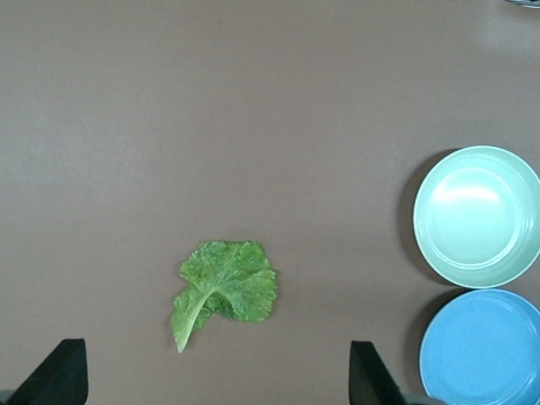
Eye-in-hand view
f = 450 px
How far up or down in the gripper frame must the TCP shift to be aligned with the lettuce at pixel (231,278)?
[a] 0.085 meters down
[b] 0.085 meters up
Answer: [a] 0.085 meters down
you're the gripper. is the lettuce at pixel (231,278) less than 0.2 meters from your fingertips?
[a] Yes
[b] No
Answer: [b] No
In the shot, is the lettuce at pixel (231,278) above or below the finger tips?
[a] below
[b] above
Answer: [b] above
